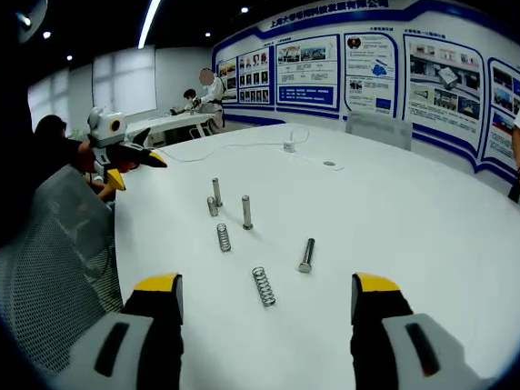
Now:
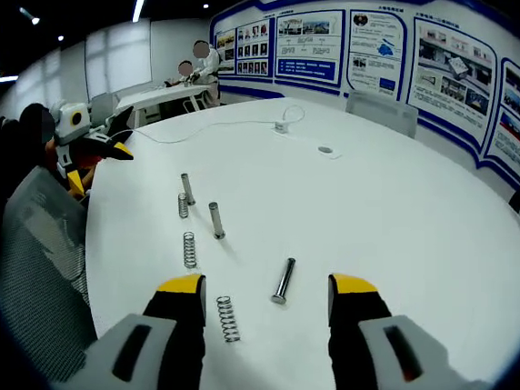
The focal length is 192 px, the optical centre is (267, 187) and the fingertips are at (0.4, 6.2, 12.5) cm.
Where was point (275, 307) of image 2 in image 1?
[302, 276]
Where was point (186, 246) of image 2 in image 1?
[220, 234]
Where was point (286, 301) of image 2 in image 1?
[311, 269]
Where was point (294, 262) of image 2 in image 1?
[314, 242]
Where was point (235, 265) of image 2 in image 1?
[265, 248]
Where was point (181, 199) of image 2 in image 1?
[210, 202]
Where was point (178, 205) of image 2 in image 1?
[208, 207]
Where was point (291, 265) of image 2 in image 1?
[312, 244]
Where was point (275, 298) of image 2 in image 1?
[302, 266]
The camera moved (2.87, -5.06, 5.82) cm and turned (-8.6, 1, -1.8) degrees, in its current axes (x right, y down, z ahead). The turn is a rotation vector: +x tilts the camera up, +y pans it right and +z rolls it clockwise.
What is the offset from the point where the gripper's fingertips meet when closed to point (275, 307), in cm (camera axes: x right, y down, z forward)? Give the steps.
Same point in image 1: (302, 276)
Lens distortion: too large to triangulate
Depth by eye ~ 17.8 cm
Right of the camera ~ 0.9 cm
Down from the camera ~ 13.0 cm
From the fingertips = (right, down, depth) - fingertips = (0.9, 13.0, 17.8) - (0.4, 6.2, 12.5) = (0.5, 6.8, 5.3) cm
Between the fingers? no
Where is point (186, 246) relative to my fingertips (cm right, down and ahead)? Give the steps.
Same point in image 1: (220, 234)
Lens distortion: too large to triangulate
Depth by eye ~ 23.7 cm
Right of the camera ~ -11.0 cm
Down from the camera ~ 8.1 cm
From the fingertips = (right, down, depth) - fingertips = (-11.0, 8.1, 23.7) - (0.4, 6.2, 12.5) = (-11.4, 1.9, 11.2) cm
Between the fingers? no
